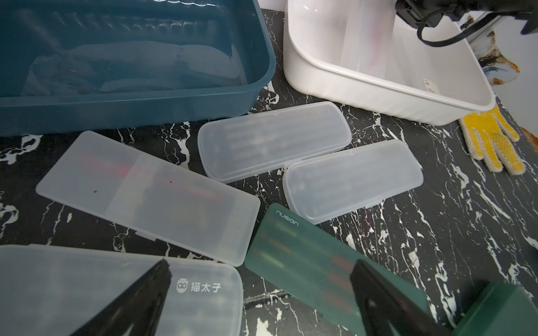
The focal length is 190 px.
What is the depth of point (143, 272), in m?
0.175
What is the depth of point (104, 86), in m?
0.234
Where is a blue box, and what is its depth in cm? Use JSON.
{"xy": [103, 63], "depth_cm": 24.5}
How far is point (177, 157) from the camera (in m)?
0.228
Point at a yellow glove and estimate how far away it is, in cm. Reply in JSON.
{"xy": [477, 132], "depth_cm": 36.4}
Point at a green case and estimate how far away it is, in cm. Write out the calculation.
Pixel: (296, 256)
Edges: (316, 310), (354, 249)
Apparent size = sqrt((354 - 316)^2 + (310 - 249)^2) = 72 px
True size: about 7.0 cm
Depth = focal length * true size / apparent size = 190 * 7.0 / 72 = 18.5 cm
